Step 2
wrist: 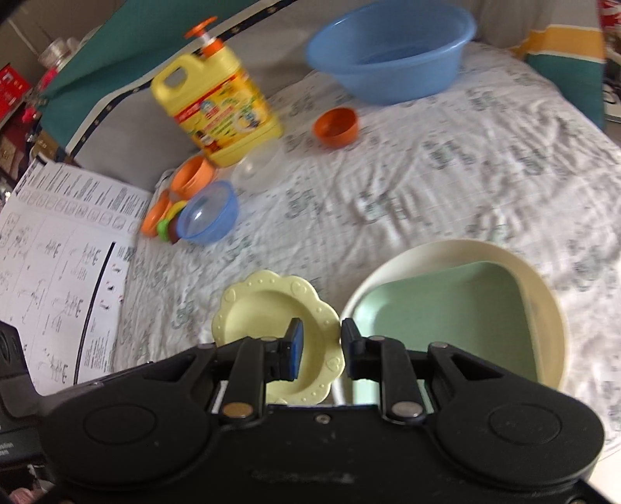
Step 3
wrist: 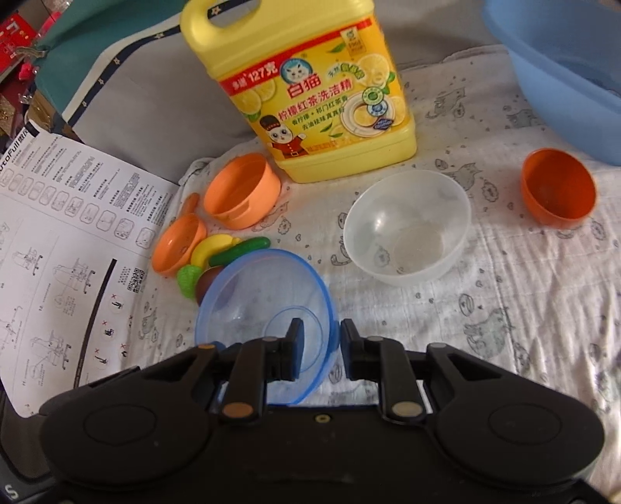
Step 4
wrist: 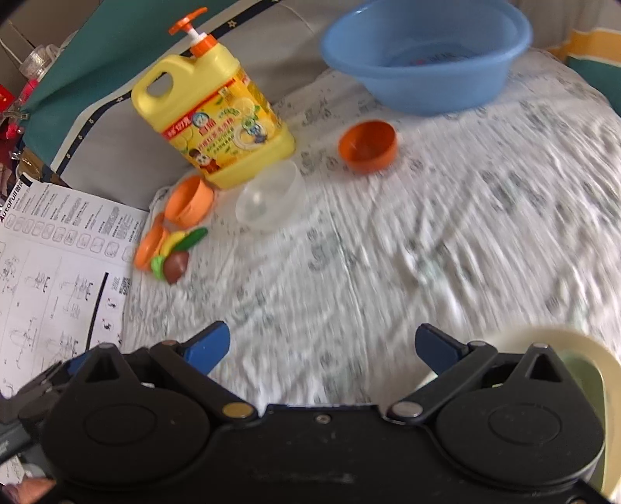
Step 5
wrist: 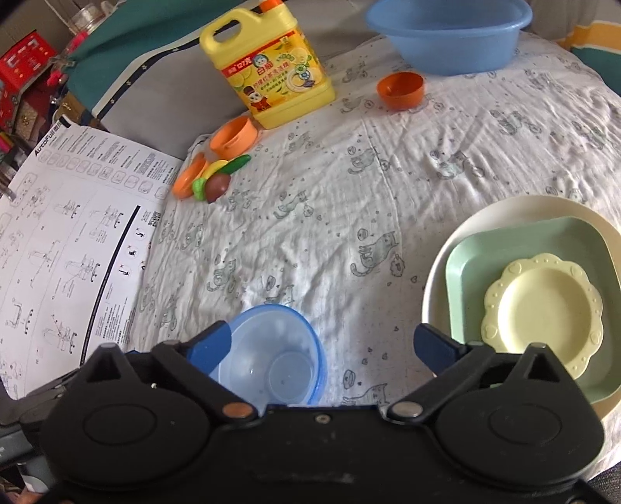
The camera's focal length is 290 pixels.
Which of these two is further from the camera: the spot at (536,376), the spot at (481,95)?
The spot at (481,95)
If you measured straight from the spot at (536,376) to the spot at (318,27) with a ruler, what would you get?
~61.3cm
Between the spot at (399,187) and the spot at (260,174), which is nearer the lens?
The spot at (399,187)
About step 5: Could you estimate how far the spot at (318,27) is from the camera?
~43.5cm
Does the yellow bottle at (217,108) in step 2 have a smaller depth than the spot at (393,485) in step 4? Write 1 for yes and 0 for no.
0
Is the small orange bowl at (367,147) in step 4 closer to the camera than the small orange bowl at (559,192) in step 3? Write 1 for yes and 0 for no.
0
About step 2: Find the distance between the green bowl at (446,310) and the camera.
~21.2cm
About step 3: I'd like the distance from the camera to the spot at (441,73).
~26.1cm
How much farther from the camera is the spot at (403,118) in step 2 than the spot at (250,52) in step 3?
18.3cm
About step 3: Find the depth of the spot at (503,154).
~21.0cm
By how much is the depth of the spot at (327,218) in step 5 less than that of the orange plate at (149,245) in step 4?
17.5cm
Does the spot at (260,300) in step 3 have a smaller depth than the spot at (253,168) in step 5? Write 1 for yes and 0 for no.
1
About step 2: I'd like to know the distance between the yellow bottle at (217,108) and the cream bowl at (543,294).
~48.4cm
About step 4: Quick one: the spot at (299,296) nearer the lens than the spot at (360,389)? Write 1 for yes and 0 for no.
0
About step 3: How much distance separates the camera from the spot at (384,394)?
~6.3cm
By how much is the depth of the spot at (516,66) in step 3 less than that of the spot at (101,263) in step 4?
32.7cm
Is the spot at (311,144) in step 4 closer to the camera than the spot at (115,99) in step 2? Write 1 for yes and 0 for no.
1
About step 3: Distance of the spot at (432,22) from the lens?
~24.2cm
